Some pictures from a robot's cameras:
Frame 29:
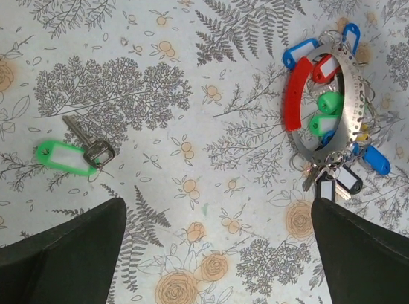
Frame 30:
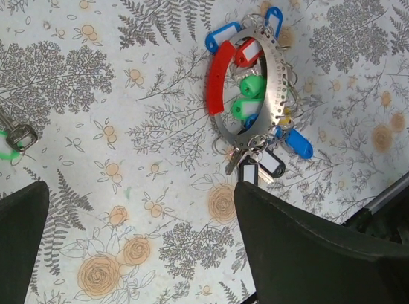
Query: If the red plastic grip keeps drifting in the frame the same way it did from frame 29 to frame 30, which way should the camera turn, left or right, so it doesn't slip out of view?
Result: left
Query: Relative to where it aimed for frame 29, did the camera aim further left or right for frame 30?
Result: right
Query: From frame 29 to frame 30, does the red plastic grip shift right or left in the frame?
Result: left
